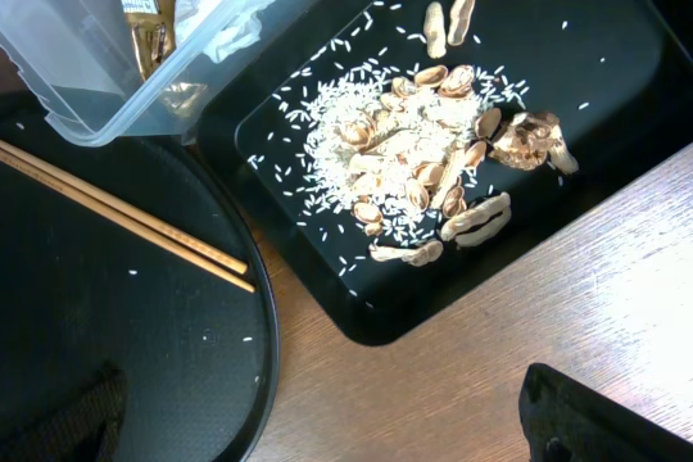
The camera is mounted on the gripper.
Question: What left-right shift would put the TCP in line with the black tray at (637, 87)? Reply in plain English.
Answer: 7.4in right, approximately.

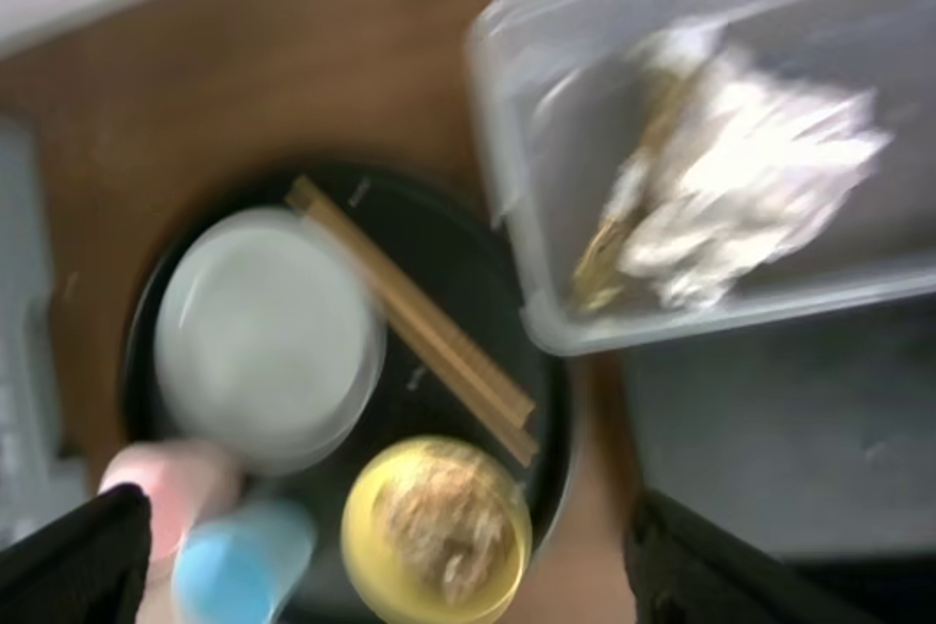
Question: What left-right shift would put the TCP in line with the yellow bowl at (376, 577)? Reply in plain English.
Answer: 0.3in left, approximately.

